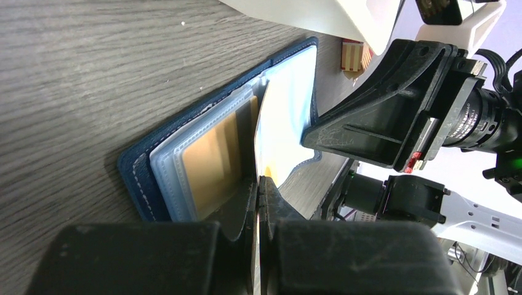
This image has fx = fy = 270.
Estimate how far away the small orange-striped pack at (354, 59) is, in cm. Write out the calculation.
Physical span: about 3.1 cm
Endpoints: (341, 57), (369, 63)
Span in the image = sqrt((369 - 341)^2 + (63 - 57)^2) = 29 px
Distance from the camera = focal length * physical span / span in the image = 270 * 3.1 / 29 = 28.9 cm
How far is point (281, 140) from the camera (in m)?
0.181
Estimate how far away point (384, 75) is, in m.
0.212
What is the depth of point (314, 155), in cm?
24.9
